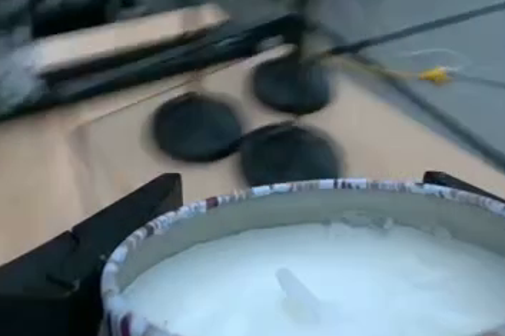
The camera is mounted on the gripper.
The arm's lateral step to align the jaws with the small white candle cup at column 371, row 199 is 12 mm to the right.
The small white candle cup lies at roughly 88 mm from the camera.
